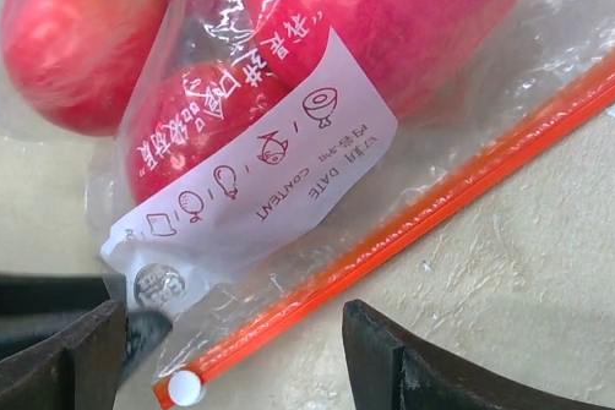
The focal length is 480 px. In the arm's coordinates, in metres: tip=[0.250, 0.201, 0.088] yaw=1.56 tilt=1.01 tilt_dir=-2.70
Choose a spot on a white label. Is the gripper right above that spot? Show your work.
White label: at (266, 189)
Spot straight below the gripper: (323, 293)
Error right in the image ≈ 0.003 m
Error up in the image ≈ 0.039 m
Image right, in the arm's axes = (cos(yaw), sin(yaw)) = (cos(1.56), sin(1.56)) = (0.011, 1.000)
Image up, in the arm's axes = (-sin(yaw), cos(yaw)) = (-1.000, 0.011)
Move = error right × image right + error up × image up = 0.003 × (0.011, 1.000) + 0.039 × (-1.000, 0.011) = (-0.039, 0.003) m
Target = tip + move = (0.250, 0.201) + (-0.039, 0.003) = (0.211, 0.204) m
Length of the move = √((-0.039)² + 0.003²) = 0.039 m
Lined up (within 0.02 m)? 0.039 ≥ 0.02, so no
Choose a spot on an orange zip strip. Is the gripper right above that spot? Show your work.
Orange zip strip: at (594, 91)
Spot straight below the gripper: (323, 293)
Error right in the image ≈ 0.093 m
Error up in the image ≈ 0.070 m
Image right, in the arm's axes = (cos(yaw), sin(yaw)) = (cos(1.56), sin(1.56)) = (0.011, 1.000)
Image up, in the arm's axes = (-sin(yaw), cos(yaw)) = (-1.000, 0.011)
Move = error right × image right + error up × image up = 0.093 × (0.011, 1.000) + 0.070 × (-1.000, 0.011) = (-0.069, 0.094) m
Target = tip + move = (0.250, 0.201) + (-0.069, 0.094) = (0.181, 0.295) m
Length of the move = √((-0.069)² + 0.094²) = 0.117 m
Lined up (within 0.02 m)? 0.117 ≥ 0.02, so no
